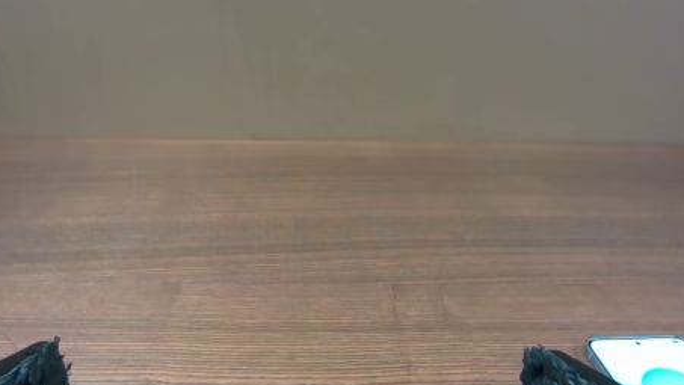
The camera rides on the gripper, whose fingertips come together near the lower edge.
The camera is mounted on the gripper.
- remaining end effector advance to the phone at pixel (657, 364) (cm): 16.0
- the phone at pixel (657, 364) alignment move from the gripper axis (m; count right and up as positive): 0.225, -0.160
